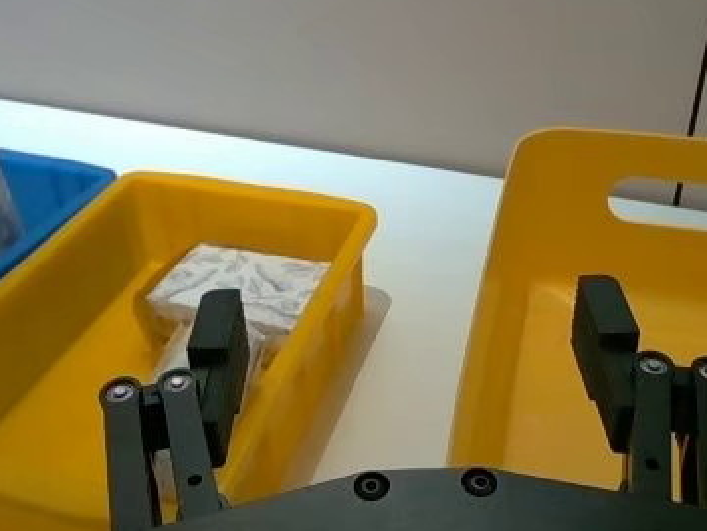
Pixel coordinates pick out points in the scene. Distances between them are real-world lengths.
Can you measure the spot at pixel (x=561, y=246) to the spot at pixel (x=452, y=76)? Around 0.178 metres.
What's the distance from my viewpoint to the spot at pixel (x=311, y=100)? Around 0.657 metres.
From this vantage point, how far off is the spot at pixel (x=387, y=357)? Around 0.473 metres.
Report the depth value at the spot at pixel (x=422, y=290). Around 0.524 metres.
